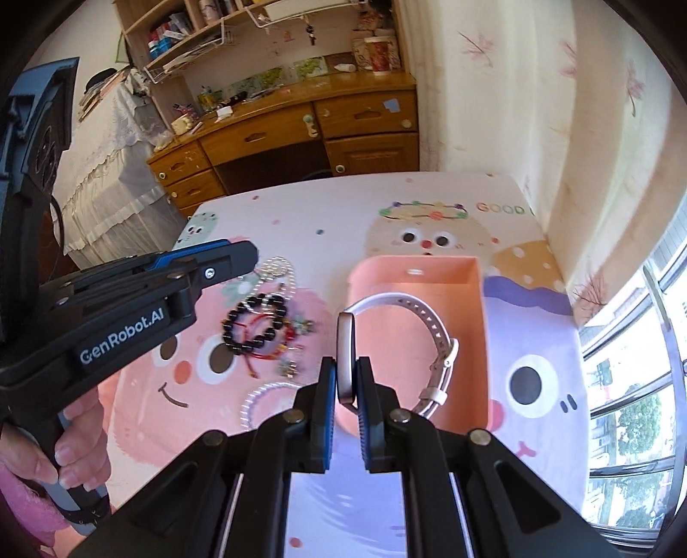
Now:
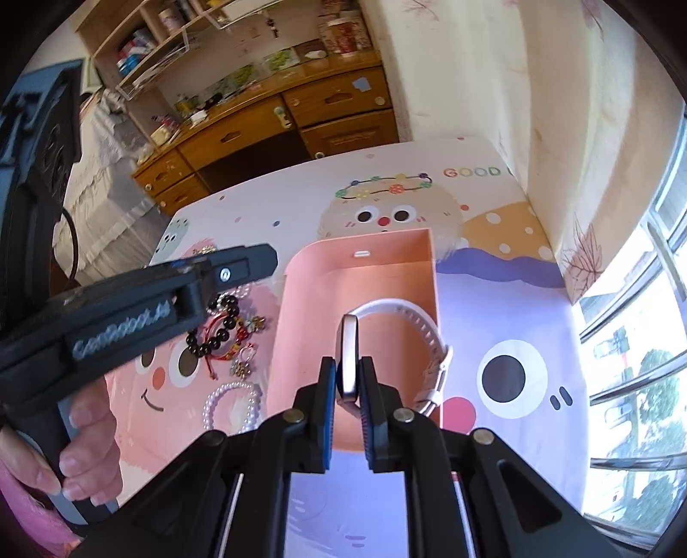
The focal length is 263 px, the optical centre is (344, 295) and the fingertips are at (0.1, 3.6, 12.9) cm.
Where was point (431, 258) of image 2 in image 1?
[478, 283]
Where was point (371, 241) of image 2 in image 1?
[423, 261]
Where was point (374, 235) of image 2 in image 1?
[426, 257]
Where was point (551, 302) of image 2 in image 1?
[562, 326]
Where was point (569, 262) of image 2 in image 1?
[578, 294]
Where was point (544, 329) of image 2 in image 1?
[556, 347]
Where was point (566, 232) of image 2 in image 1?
[578, 270]
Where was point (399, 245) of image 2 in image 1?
[449, 268]
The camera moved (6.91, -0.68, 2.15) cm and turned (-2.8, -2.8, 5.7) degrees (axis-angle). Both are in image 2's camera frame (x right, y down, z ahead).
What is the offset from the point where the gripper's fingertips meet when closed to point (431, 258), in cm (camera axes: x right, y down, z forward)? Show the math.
Match in image 1: (478, 283)
Lens distortion: too large to triangulate
Estimated depth ~ 20.3 cm
Right of the camera ~ 7.0 cm
Down from the camera ~ -3.0 cm
From the fingertips = (right, down, depth) - fingertips = (7.0, -3.0, 20.3) - (0.1, 3.6, 12.9) = (6.9, -6.6, 7.4) cm
Would the fingertips close on that exact spot? no
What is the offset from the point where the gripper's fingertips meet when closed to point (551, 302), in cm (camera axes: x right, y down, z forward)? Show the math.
Match in image 1: (562, 326)
Lens distortion: too large to triangulate
Estimated depth ~ 19.1 cm
Right of the camera ~ 19.6 cm
Down from the camera ~ 0.6 cm
From the fingertips = (right, down, depth) - fingertips = (19.6, 0.6, 19.1) - (0.1, 3.6, 12.9) = (19.5, -3.0, 6.2) cm
Would the fingertips close on that exact spot? no
